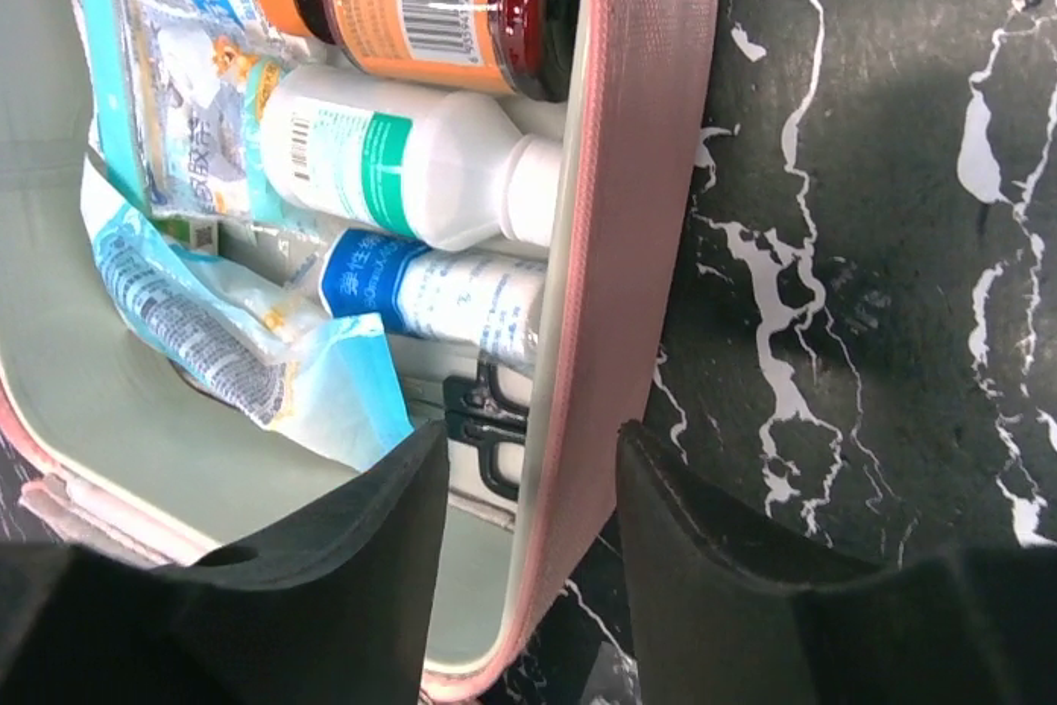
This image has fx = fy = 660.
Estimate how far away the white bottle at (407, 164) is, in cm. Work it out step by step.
Physical size ≈ 4.2 cm
Edges: (395, 233), (421, 87)
Apparent size = √((421 − 395)² + (233 − 87)²) = 148 px
Distance = focal length × physical size ÷ apparent size = 660 × 4.2 ÷ 148 = 18.7 cm
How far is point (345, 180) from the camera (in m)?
0.193
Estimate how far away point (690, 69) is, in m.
0.166
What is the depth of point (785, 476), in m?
0.208
